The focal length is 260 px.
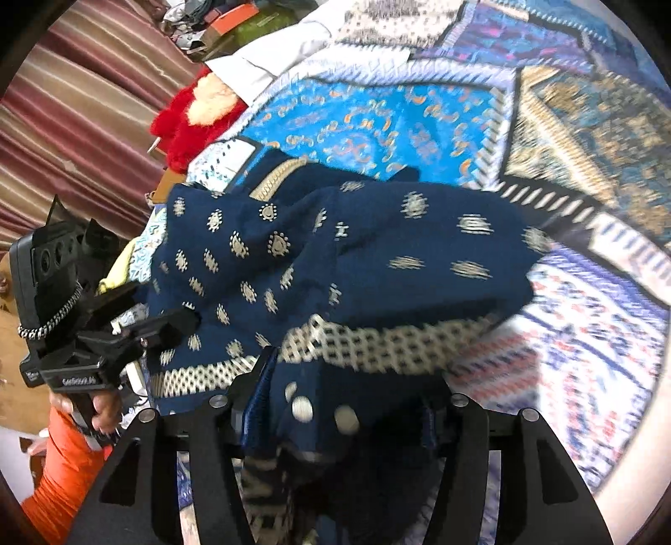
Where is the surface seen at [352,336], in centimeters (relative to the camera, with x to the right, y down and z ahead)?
(0.5, 1.8, 8.7)

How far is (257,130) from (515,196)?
24.9 cm

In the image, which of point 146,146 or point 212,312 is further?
point 146,146

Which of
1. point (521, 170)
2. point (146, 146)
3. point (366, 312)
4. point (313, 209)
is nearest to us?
point (366, 312)

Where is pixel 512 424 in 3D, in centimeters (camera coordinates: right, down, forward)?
(5.9, 4.8, 6.2)

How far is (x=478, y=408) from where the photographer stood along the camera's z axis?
68mm

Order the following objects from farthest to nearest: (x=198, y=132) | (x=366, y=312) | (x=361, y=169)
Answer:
(x=198, y=132) > (x=361, y=169) > (x=366, y=312)

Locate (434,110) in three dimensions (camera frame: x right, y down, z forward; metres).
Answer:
(0.082, -0.147, 0.171)

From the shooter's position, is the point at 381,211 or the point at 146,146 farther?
the point at 146,146

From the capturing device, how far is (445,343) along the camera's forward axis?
8.3 centimetres

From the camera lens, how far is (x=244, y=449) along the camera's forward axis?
0.064 metres

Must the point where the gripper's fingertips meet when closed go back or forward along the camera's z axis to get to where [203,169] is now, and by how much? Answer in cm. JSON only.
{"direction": "forward", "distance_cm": 10.6}

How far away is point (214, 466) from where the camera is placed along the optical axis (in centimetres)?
4.7

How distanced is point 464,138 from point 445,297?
0.150 meters

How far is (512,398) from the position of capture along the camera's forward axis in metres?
0.094

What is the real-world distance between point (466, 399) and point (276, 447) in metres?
0.069

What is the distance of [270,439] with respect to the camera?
79 mm

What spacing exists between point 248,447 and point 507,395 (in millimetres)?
115

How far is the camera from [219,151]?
0.238 m

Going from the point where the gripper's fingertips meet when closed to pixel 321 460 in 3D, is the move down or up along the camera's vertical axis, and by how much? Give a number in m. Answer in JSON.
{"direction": "down", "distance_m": 0.024}

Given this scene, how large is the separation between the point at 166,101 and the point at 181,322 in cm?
169.6

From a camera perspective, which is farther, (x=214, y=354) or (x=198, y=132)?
(x=198, y=132)

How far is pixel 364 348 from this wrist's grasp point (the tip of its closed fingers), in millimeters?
46

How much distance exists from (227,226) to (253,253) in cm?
2.2

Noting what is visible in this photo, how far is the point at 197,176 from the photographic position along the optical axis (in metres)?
0.236

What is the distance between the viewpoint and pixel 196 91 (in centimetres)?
33.0

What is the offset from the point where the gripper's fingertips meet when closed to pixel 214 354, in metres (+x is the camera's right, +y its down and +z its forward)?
(-0.073, 0.005, 0.005)
